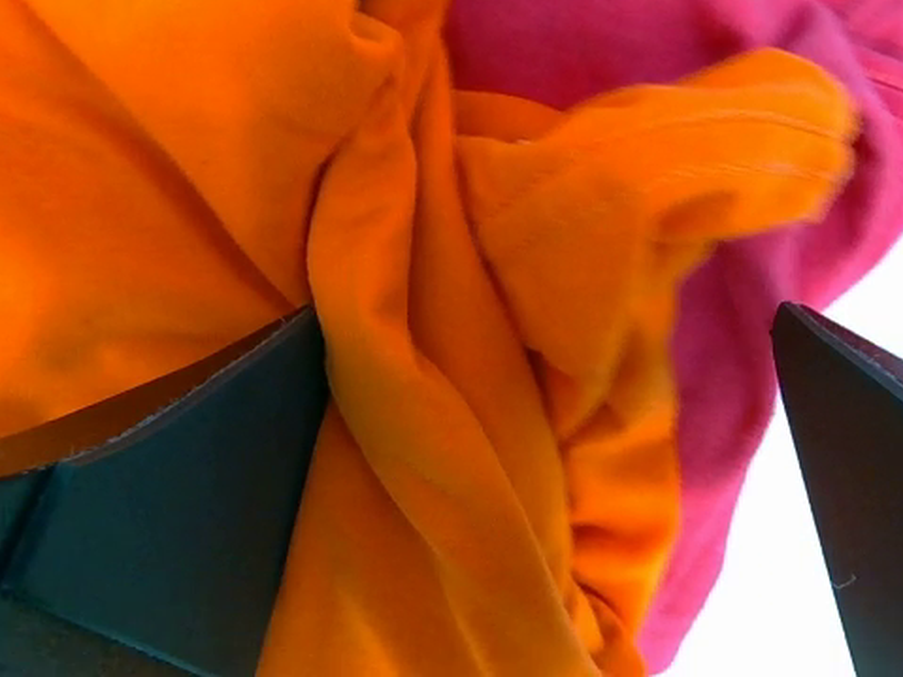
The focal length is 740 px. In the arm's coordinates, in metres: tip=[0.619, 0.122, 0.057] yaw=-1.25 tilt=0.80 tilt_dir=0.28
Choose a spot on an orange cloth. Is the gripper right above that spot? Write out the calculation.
Orange cloth: pixel (208, 144)
Going straight down, the gripper lands at: (541, 334)
Error right in the image ≈ -0.055 m
Error up in the image ≈ 0.037 m
Image right, in the arm's axes = (cos(yaw), sin(yaw)) = (cos(-1.25), sin(-1.25)) = (0.315, -0.949)
Image up, in the arm's axes = (-sin(yaw), cos(yaw)) = (0.949, 0.315)
Move = error right × image right + error up × image up = -0.055 × (0.315, -0.949) + 0.037 × (0.949, 0.315) = (0.018, 0.064) m
Goal = tip + move = (0.619, 0.122) + (0.018, 0.064) = (0.637, 0.186) m
Length of the move = √(0.018² + 0.064²) = 0.066 m
Lined up (within 0.02 m)? 0.066 ≥ 0.02, so no
